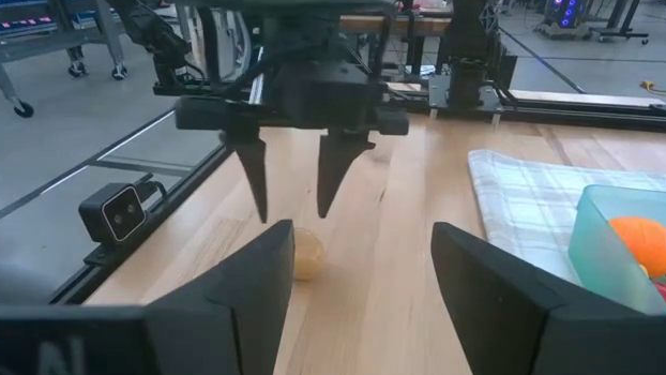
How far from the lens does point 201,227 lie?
1.236 feet

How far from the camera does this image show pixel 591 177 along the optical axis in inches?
17.58

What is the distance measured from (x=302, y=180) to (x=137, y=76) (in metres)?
4.247

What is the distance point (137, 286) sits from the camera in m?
0.309

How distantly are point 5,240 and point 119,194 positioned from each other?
1806 mm

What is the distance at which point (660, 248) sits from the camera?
0.275 metres

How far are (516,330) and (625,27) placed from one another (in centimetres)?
617.6

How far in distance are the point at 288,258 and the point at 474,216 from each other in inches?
13.17

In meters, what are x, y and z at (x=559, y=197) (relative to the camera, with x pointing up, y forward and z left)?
(-0.012, 0.408, -0.266)

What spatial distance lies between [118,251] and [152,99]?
133.48 inches

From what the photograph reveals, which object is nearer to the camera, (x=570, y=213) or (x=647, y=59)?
(x=570, y=213)

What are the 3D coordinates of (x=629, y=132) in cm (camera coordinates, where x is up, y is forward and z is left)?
(9.2, 57.7, -49.3)

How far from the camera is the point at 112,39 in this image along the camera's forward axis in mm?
3506

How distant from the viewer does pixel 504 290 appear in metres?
0.071

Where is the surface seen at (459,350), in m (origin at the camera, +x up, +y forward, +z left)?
(-0.122, 0.259, -0.095)

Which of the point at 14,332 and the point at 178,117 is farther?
the point at 178,117

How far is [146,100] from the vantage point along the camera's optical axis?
3.203 meters

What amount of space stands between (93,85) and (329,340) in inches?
171.23

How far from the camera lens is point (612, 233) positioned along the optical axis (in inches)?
9.97

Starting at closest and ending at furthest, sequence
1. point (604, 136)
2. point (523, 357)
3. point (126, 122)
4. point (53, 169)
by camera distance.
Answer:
point (523, 357) → point (604, 136) → point (53, 169) → point (126, 122)

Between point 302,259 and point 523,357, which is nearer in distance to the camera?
point 523,357

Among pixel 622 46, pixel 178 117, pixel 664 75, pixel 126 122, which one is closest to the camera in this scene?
pixel 178 117

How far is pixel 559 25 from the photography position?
472.7 centimetres
